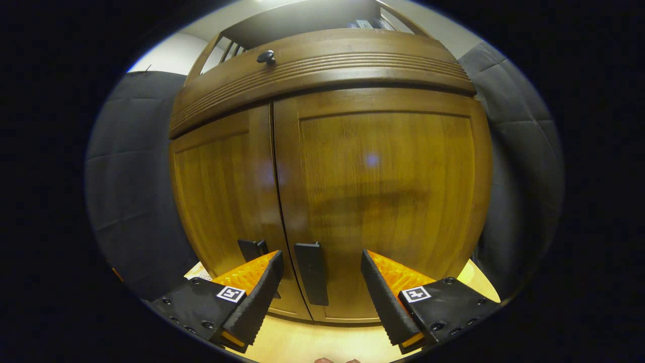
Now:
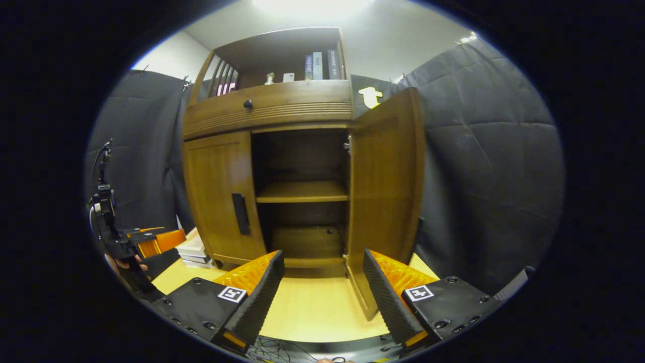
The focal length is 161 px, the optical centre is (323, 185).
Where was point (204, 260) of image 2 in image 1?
hidden
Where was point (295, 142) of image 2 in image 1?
hidden
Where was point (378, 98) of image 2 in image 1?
hidden
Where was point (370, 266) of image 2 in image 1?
on the gripper
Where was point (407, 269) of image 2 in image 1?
on the gripper
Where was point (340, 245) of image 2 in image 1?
hidden
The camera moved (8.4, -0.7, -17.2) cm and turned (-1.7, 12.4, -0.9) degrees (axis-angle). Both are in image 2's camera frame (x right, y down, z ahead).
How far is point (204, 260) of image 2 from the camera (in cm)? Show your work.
Match in image 1: hidden, so can't triangulate
Depth by eye ~ 48.1 cm
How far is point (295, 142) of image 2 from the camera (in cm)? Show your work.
Match in image 1: hidden, so can't triangulate
Depth by eye ~ 74.9 cm
